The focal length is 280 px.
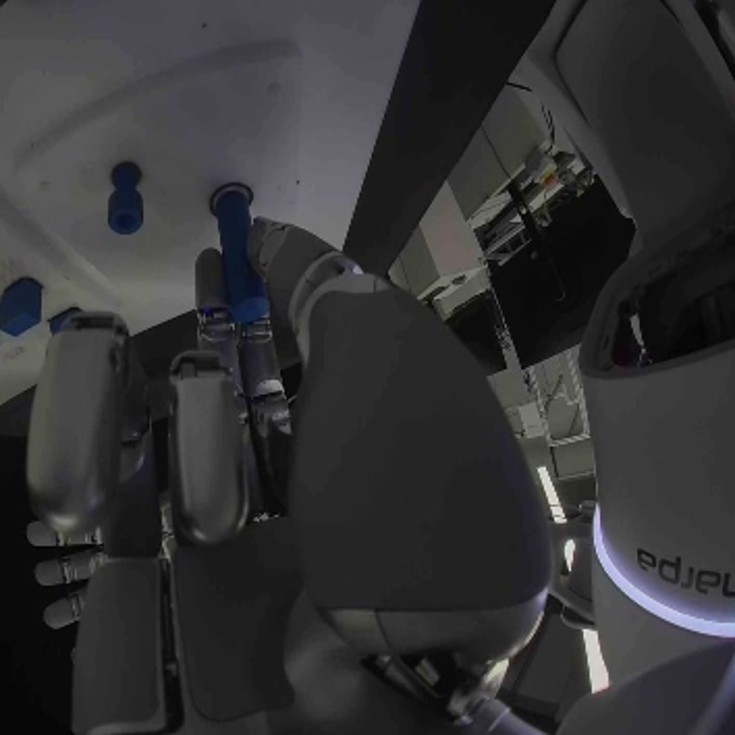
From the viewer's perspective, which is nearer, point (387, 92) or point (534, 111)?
point (387, 92)

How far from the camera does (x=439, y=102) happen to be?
0.419ft

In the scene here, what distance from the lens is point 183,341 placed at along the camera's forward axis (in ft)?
0.782

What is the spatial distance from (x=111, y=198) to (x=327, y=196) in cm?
12.2

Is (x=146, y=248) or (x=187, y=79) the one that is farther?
(x=146, y=248)

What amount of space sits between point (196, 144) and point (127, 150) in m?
0.026

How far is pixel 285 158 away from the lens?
110 mm

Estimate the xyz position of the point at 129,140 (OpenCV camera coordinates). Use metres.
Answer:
(-0.078, -0.063, 0.058)

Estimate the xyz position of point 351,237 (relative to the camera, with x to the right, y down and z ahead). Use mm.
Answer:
(-11, -87, 224)

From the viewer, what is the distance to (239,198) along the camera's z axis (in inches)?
4.19

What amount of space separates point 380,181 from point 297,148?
77 mm

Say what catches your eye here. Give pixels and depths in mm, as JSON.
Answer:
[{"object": "blue peg", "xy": [235, 254], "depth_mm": 113}]

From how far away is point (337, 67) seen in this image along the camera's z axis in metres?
0.085

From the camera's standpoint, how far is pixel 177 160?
0.256 feet

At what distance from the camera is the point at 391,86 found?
0.345ft

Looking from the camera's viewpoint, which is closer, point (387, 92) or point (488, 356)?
point (387, 92)

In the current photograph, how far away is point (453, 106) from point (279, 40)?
0.112 metres

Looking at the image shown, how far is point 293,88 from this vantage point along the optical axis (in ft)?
0.263
